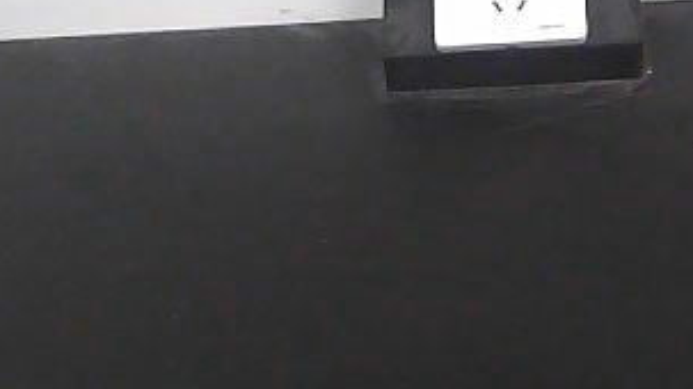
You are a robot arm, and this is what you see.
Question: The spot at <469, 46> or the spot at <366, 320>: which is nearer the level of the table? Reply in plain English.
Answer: The spot at <366, 320> is lower.

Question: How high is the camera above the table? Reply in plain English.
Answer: The camera is at 14.0 inches.

